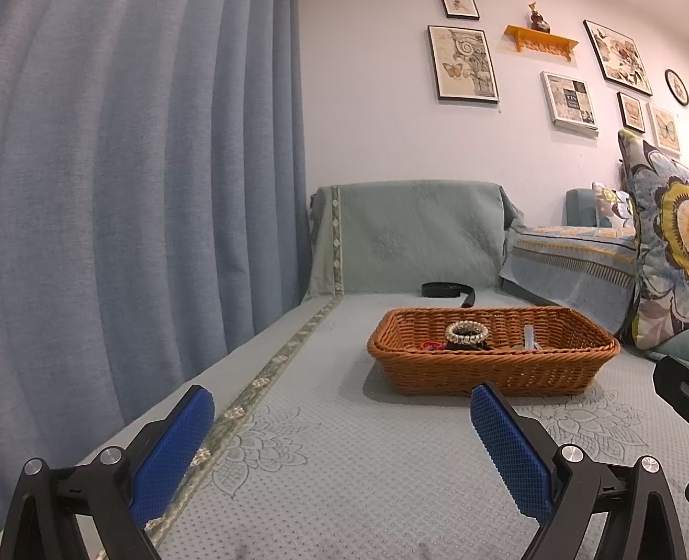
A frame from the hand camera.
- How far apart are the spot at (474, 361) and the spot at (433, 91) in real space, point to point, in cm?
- Around 142.1 cm
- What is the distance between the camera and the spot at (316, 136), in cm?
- Around 138.3 cm
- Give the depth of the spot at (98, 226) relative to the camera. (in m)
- Around 0.379 m
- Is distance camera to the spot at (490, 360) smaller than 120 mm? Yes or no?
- No
